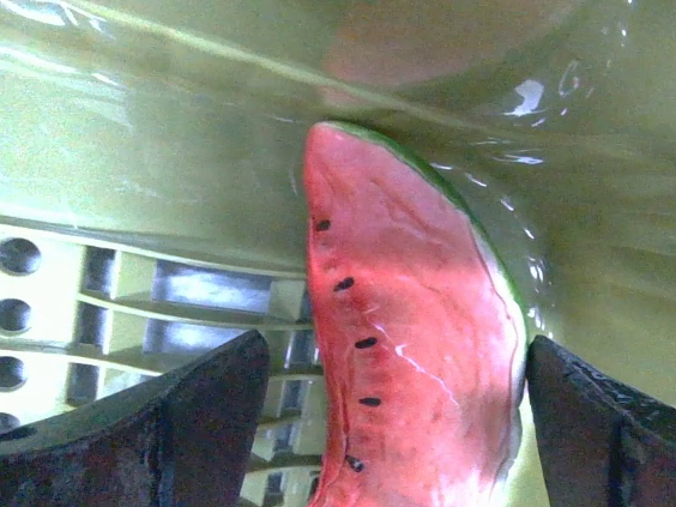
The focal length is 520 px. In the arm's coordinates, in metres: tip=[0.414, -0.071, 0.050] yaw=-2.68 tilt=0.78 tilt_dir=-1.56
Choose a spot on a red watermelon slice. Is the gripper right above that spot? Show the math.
Red watermelon slice: pixel (417, 311)
Going straight down, the gripper lands at: (393, 344)
Error right in the picture: about -0.001 m
Error up in the picture: about 0.014 m
Picture right, in the arm's axes = (cos(yaw), sin(yaw)) = (cos(-2.68), sin(-2.68)) = (-0.895, -0.445)
Picture up, in the arm's axes = (-sin(yaw), cos(yaw)) = (0.445, -0.895)
Move = error right * picture right + error up * picture up = -0.001 * (-0.895, -0.445) + 0.014 * (0.445, -0.895) = (0.007, -0.012) m
Goal = tip + move = (0.414, -0.071) + (0.007, -0.012) = (0.421, -0.083) m
Distance to move = sqrt(0.007^2 + (-0.012)^2) = 0.014 m
Lined up (within 0.02 m)? 0.014 < 0.02, so yes
